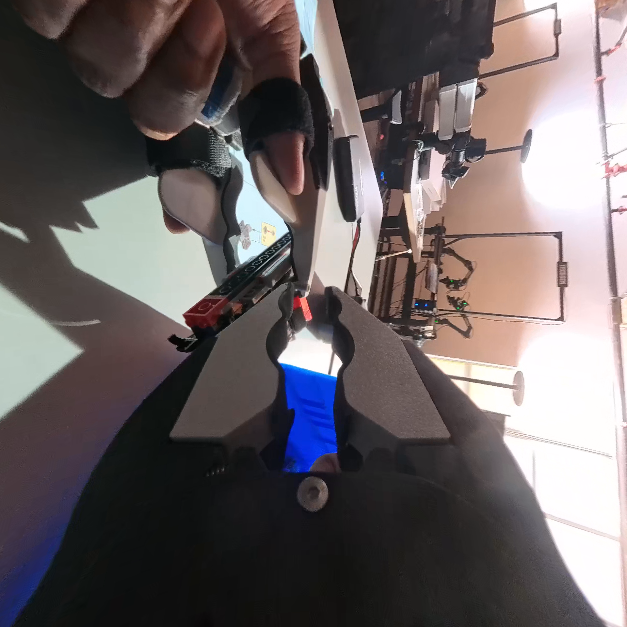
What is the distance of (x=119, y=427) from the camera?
0.530ft

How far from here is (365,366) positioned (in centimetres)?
8.5

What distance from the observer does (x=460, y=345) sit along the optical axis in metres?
3.551

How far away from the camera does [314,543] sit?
1.74 inches

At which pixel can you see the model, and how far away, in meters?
[247,288], 0.146 meters

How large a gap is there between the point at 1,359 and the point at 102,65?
127mm

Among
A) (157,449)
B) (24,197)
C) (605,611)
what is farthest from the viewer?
(605,611)

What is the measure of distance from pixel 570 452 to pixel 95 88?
432.8cm

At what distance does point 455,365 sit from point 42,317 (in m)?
4.071

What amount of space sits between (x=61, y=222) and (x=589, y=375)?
14.216 feet

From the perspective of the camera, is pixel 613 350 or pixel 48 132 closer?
pixel 48 132

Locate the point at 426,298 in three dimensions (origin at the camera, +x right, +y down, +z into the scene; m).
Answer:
(1.399, -0.188, 3.252)

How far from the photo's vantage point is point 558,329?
10.324ft

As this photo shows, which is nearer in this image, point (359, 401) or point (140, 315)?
point (359, 401)

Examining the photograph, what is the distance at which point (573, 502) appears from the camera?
2778 mm

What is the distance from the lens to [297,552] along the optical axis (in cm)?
4.3

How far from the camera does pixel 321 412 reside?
10.71 inches

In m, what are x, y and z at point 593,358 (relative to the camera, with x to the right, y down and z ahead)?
(3.147, 0.508, 2.956)
